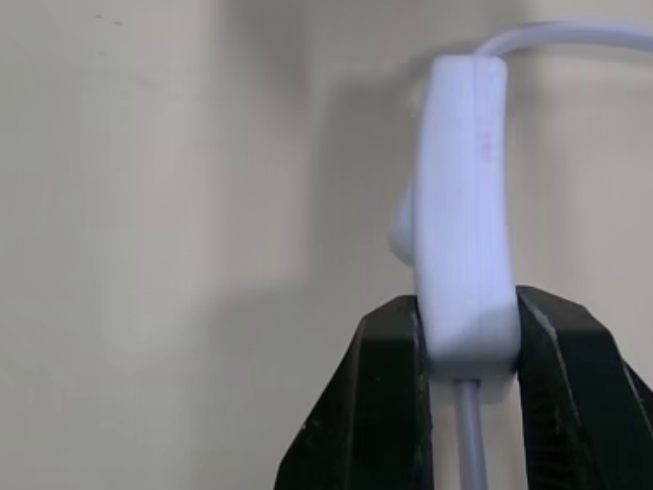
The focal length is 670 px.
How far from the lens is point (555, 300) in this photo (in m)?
0.085

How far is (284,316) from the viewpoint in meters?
0.140

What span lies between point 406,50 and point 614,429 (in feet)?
0.435

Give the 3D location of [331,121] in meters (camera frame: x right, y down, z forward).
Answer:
(0.002, -0.030, 0.165)

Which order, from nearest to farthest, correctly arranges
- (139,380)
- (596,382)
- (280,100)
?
(596,382)
(139,380)
(280,100)

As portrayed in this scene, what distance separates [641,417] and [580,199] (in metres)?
0.098

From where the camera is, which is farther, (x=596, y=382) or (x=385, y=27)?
(x=385, y=27)

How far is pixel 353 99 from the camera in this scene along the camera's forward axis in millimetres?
168

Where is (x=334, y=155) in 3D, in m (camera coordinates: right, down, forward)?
(0.002, -0.021, 0.160)

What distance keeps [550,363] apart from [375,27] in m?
0.129

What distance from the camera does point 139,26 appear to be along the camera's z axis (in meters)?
0.176

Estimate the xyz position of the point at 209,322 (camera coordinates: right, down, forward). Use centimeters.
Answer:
(-2.3, 1.6, 13.9)

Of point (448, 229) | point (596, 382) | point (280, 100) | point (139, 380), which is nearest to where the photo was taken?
point (596, 382)

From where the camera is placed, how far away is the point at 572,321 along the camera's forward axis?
77mm

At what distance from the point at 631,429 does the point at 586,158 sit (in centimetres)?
10.9

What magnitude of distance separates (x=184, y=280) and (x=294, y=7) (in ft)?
0.273

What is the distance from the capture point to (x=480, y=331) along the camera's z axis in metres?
0.082

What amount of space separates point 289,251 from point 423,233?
6.0 centimetres

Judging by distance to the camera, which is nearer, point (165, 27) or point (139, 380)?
point (139, 380)

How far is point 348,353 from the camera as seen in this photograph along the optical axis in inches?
3.07

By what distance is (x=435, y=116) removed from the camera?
100 mm

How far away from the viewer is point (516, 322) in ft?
0.274

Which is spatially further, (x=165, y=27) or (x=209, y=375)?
(x=165, y=27)
